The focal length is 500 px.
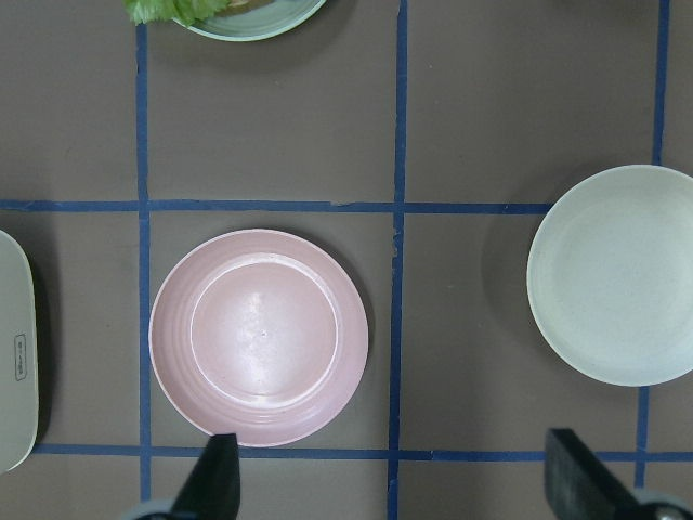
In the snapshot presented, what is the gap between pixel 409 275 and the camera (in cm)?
48.4

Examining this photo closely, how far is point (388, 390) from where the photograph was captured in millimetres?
491

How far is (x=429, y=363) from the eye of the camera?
1.604 feet

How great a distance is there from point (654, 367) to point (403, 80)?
360 millimetres

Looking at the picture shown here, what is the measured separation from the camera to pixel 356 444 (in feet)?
1.623

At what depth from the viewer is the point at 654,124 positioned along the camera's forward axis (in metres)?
0.474

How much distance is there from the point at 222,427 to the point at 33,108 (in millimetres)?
352

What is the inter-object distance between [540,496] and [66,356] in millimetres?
486

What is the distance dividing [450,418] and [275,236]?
0.805ft

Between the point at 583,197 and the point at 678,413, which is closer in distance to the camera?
the point at 583,197

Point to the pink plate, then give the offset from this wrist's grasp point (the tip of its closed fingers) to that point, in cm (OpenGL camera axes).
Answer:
(259,337), offset (-10.0, -1.6, -32.6)

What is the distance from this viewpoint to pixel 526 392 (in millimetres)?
489

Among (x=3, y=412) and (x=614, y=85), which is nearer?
(x=3, y=412)

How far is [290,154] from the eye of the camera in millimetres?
478

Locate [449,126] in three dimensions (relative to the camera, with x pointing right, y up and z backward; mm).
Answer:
(95, 128, -475)

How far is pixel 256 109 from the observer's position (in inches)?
18.71

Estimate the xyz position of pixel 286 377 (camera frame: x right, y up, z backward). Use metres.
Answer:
(-0.061, -0.112, -0.489)
